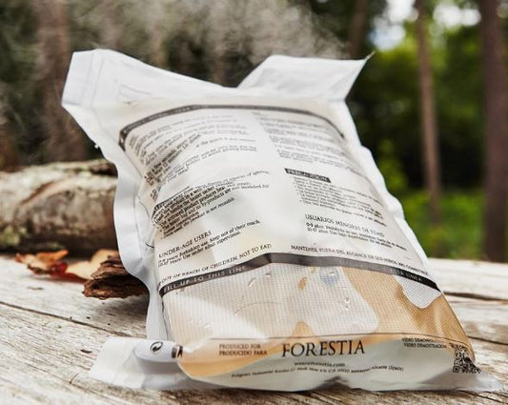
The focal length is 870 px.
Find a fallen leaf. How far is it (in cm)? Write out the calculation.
Pixel: (90, 264)
Edge pixels: (71, 273), (116, 251)
Size in the image = √((116 - 71)² + (273 - 251)²) = 50 px
Real size ≈ 4.2 cm
Depth = focal length · real size / size in the image = 870 · 4.2 / 50 = 73.1 cm
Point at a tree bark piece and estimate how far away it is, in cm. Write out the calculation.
Pixel: (112, 281)
Edge pixels: (87, 280), (144, 285)
Size in the image = √((144 - 87)² + (285 - 280)²) = 57 px
Real size ≈ 3.9 cm
Depth = focal length · real size / size in the image = 870 · 3.9 / 57 = 59.5 cm
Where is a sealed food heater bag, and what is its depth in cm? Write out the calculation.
Pixel: (261, 236)
Edge pixels: (78, 53), (417, 389)
Size in the image = √((417 - 78)² + (389 - 53)²) = 477 px
Real size ≈ 29.0 cm
Depth = focal length · real size / size in the image = 870 · 29.0 / 477 = 52.9 cm
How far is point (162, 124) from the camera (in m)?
0.60
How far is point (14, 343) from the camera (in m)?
0.52
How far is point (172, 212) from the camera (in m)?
0.55
